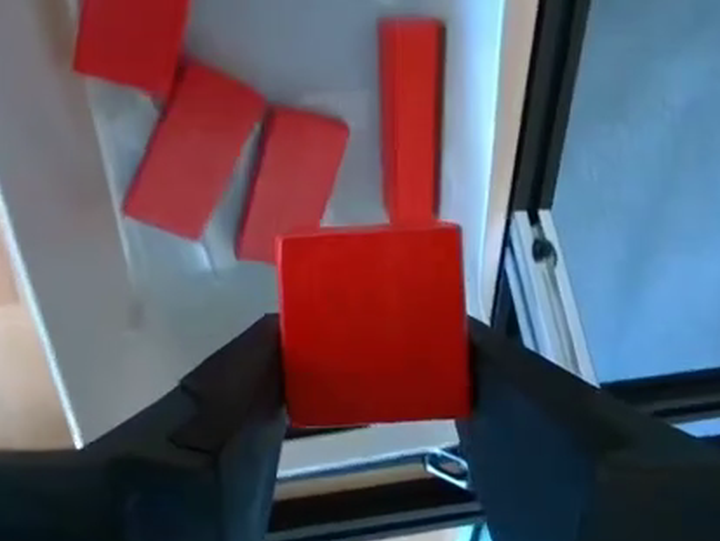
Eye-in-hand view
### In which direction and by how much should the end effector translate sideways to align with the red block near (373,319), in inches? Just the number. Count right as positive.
-0.1

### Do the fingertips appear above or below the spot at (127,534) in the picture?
above

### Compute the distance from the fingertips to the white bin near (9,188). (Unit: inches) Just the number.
3.8

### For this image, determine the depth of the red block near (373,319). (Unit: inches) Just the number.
3.5

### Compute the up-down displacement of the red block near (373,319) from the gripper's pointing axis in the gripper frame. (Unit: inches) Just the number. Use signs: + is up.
+0.5

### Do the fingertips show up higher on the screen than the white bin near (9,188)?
no

